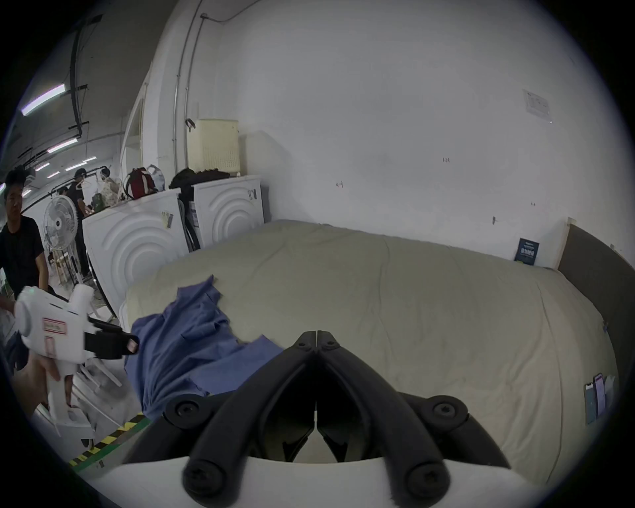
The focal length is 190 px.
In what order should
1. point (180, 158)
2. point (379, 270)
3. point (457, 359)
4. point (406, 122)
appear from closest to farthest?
point (457, 359) → point (379, 270) → point (406, 122) → point (180, 158)

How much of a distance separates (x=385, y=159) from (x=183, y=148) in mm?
1825

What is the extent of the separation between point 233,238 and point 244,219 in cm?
33.6

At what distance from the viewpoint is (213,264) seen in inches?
27.47

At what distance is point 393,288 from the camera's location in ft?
1.75

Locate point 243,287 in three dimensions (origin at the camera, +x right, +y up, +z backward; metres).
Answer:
(-0.234, -0.106, -0.558)

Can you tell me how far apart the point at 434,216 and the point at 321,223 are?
751 mm

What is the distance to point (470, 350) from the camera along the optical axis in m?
0.29

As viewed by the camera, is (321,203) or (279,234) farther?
(321,203)

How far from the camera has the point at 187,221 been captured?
937 millimetres

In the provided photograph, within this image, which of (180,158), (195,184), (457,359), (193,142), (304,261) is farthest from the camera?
(180,158)

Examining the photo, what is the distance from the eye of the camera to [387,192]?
102.9cm

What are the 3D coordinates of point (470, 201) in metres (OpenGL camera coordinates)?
(0.848, 0.291, -0.791)

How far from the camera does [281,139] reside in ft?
4.06

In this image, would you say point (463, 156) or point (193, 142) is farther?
point (193, 142)

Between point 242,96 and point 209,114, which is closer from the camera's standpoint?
point 242,96

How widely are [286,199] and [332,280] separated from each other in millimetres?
1010

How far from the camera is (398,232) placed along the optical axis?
1080 mm

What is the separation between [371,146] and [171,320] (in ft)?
4.05

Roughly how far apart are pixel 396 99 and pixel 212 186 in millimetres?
1201

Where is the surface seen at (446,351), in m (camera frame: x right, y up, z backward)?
(0.276, -0.208, -0.305)

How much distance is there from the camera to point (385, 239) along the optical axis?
0.93 metres

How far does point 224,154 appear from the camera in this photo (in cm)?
120.5
